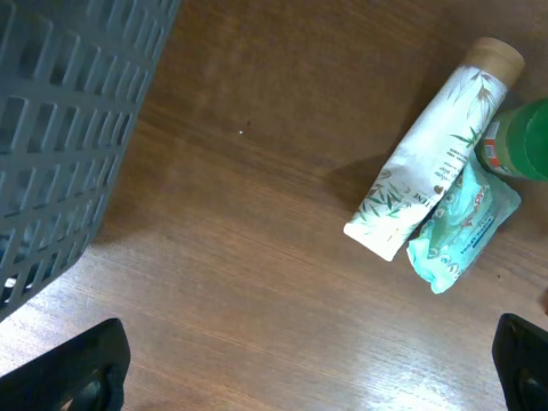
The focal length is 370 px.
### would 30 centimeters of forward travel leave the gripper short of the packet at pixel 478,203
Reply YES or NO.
NO

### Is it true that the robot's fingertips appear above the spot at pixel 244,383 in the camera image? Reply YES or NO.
YES

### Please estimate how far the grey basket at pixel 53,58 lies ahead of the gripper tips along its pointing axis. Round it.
0.12 meters

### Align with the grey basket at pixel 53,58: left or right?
left

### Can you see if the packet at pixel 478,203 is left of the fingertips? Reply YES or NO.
NO

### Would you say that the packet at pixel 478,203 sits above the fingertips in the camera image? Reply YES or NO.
YES

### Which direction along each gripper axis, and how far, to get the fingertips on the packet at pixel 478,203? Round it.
0.15 meters to the right, 0.07 meters down, 0.22 meters forward

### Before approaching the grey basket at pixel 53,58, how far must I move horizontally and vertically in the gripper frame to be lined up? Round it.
0.12 meters to the left, 0.06 meters up

